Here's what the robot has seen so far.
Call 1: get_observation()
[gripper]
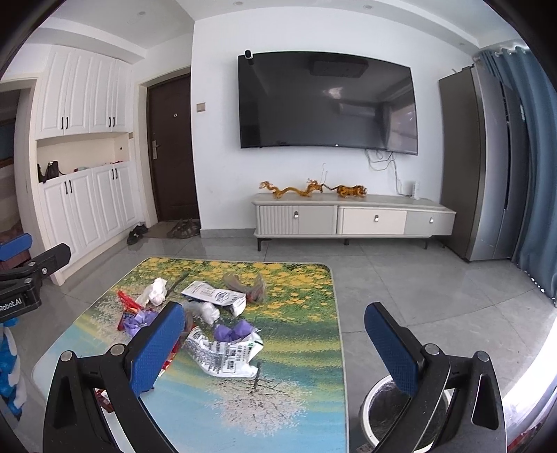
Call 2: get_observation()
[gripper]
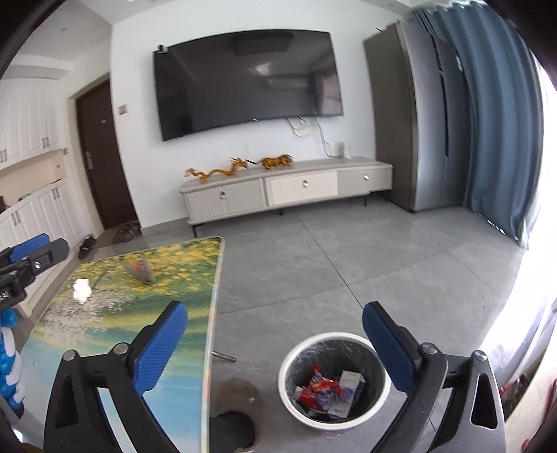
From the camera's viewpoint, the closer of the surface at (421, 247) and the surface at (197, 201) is the surface at (421, 247).
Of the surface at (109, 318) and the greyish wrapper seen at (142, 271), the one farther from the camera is the greyish wrapper seen at (142, 271).
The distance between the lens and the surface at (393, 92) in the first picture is one hundred thirty centimetres.
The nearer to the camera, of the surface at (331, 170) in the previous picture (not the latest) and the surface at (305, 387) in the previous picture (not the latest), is the surface at (305, 387) in the previous picture (not the latest).
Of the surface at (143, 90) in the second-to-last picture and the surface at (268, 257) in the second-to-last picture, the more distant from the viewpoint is the surface at (143, 90) in the second-to-last picture.
